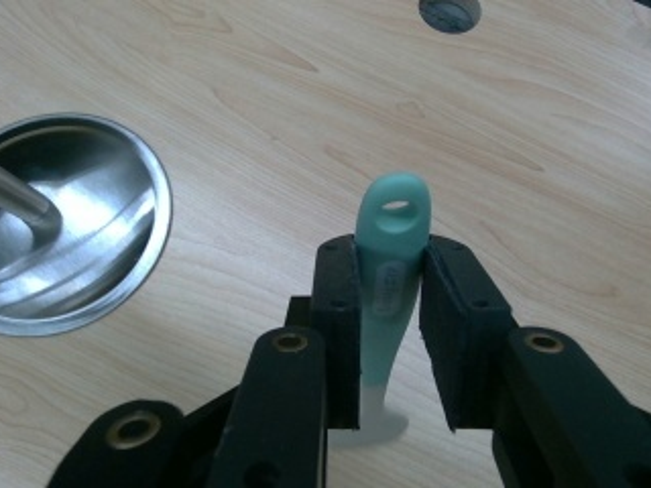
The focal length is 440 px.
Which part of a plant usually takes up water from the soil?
The roots
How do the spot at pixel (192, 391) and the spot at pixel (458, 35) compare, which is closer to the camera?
the spot at pixel (192, 391)
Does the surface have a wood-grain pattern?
Yes, it does
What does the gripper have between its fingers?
A utensil with a teal handle
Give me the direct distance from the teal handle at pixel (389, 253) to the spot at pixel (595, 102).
30 cm
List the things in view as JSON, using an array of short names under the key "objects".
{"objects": ["teal-handled utensil", "black gripper fingers", "round shiny metal object", "light wood-grain surface", "round hole in the surface"]}
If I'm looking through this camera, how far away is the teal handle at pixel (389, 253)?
10 cm
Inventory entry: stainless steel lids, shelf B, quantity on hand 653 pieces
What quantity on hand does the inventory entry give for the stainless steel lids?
653 pieces
